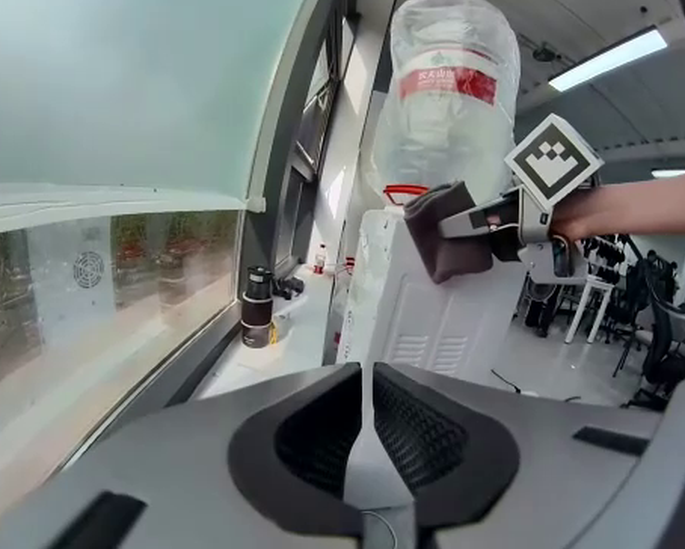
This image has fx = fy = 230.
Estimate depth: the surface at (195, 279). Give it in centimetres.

It's roughly 67.8 cm from the lens.

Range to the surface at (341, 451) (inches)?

3.6 in, roughly.

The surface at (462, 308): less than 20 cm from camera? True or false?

False.

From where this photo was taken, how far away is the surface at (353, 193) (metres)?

About 1.644 m.

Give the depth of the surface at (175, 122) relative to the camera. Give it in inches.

Approximately 12.9 in.

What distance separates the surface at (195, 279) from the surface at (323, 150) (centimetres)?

I get 133.4 cm.

